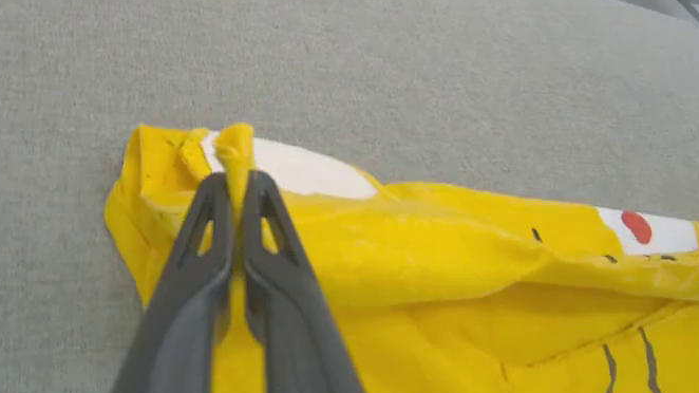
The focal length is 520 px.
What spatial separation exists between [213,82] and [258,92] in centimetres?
2.4

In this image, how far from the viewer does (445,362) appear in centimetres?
22.6

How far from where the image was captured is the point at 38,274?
0.171 metres

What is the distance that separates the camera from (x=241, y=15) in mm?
294

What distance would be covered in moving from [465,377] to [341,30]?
0.690ft

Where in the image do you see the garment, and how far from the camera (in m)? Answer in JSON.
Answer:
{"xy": [548, 381], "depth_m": 0.256}

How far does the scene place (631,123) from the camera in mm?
424

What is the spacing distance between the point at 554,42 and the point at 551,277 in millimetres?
272

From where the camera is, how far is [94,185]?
0.196m

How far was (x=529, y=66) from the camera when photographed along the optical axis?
0.406 meters

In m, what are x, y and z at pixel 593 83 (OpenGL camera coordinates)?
(0.181, 0.087, -0.435)

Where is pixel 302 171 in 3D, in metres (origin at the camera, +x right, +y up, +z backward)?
(-0.020, 0.011, -0.220)

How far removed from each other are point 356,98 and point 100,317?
18.2 centimetres

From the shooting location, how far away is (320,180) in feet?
0.725

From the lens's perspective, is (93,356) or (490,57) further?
(490,57)

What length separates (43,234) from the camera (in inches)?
7.00

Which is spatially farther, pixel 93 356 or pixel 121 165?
pixel 121 165

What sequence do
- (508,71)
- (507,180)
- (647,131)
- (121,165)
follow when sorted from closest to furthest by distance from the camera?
1. (121,165)
2. (507,180)
3. (508,71)
4. (647,131)
